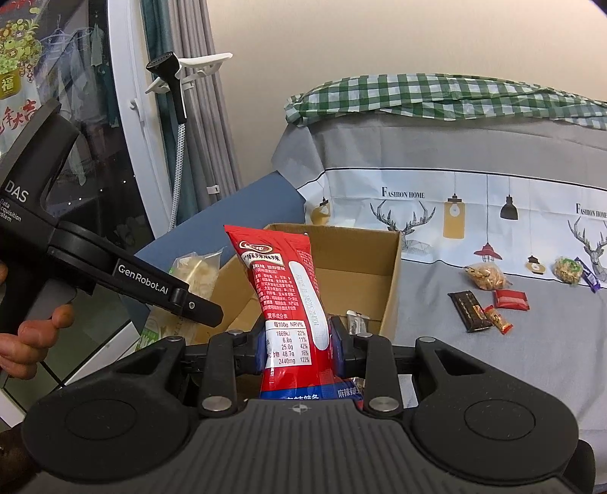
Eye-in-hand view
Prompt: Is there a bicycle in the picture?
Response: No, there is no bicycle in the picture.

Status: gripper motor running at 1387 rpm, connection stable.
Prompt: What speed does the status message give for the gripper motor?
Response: The gripper motor is running at 1387 rpm.

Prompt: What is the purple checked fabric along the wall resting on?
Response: The checked fabric is green and white, not purple, and it rests along the top of a grey cloth covering.

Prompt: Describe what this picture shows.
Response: A black gripper holds a red and blue snack bag in front of an open cardboard box, with several small packets lying on a grey cloth to the right and a hand holding a black device at the left.

Prompt: Does point column 494, row 281 lie farther from the camera than the small orange-red candy @ column 498, row 320?
Response: yes

